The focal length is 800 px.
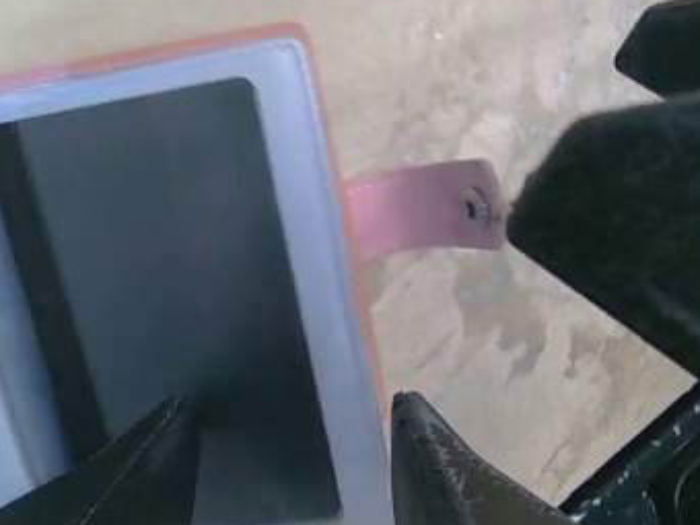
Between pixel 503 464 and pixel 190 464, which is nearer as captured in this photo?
pixel 190 464

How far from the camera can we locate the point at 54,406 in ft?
0.507

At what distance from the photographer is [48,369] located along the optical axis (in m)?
0.153

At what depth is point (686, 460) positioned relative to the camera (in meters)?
0.301

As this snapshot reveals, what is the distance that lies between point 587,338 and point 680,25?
148 millimetres

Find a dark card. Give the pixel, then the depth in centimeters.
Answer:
(163, 291), 16.1 centimeters

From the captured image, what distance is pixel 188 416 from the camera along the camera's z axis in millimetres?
134

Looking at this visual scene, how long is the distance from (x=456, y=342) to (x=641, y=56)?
0.108m

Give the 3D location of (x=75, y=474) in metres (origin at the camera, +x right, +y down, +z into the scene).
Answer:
(-0.035, 0.027, 0.100)

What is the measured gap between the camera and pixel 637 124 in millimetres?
61

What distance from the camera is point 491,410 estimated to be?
0.244 meters

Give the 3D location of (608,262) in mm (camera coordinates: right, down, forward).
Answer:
(21, 0, 65)

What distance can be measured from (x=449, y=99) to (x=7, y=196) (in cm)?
12.4

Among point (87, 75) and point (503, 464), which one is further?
point (503, 464)

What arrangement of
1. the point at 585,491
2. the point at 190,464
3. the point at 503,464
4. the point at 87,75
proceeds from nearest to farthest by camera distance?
the point at 190,464 < the point at 87,75 < the point at 503,464 < the point at 585,491

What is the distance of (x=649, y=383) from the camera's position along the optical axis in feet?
0.971

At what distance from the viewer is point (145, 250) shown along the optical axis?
6.23 inches
